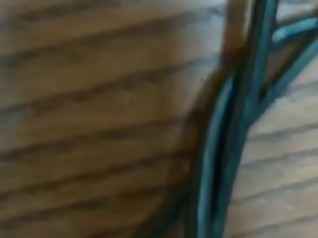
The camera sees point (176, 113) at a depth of 8.8 centimetres.
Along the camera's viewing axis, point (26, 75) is 8.3 centimetres out.
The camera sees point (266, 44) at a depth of 8.3 centimetres.
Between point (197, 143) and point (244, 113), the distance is 1.2 centimetres.
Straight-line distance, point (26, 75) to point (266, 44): 4.7 centimetres.
